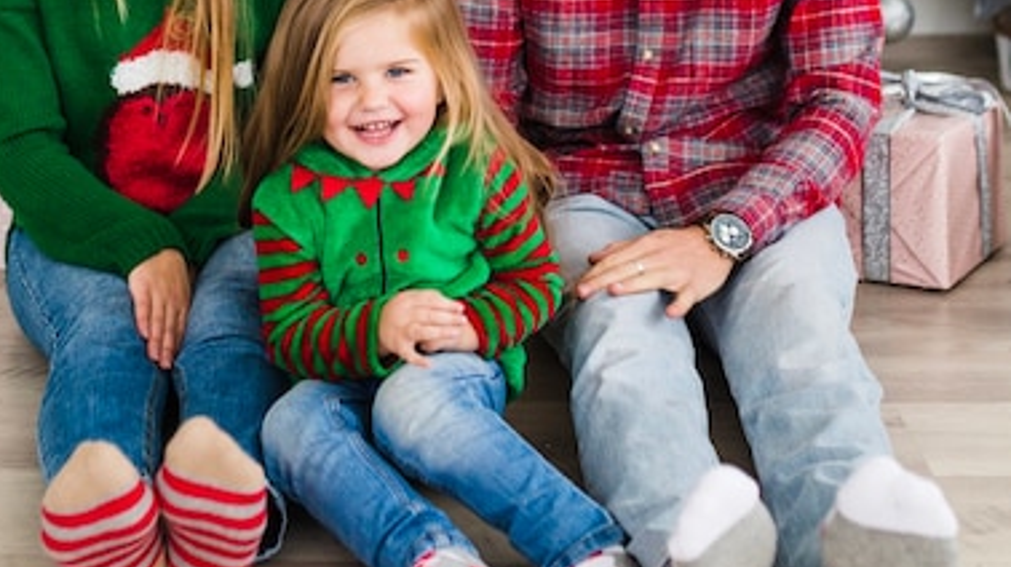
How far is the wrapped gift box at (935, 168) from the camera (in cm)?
250.2
